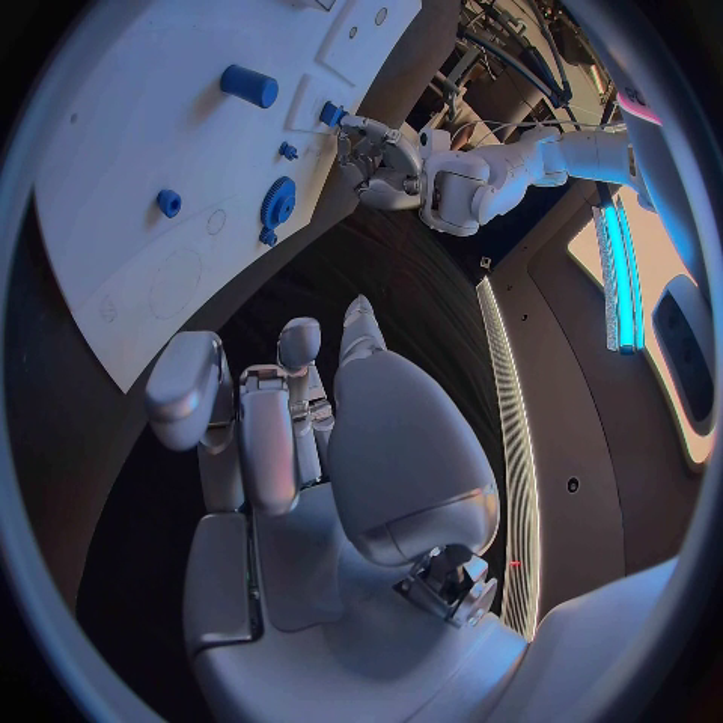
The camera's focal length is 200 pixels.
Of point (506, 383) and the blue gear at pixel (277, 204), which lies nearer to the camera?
The blue gear at pixel (277, 204)
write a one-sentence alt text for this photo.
a fisheye view past a silver robot hand, with another robot hand reaching toward blue parts on a white surface.
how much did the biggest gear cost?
can't tell from the photo
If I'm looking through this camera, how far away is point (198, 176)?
0.3 ft
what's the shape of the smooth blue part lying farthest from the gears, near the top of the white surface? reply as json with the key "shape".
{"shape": "cylinder"}
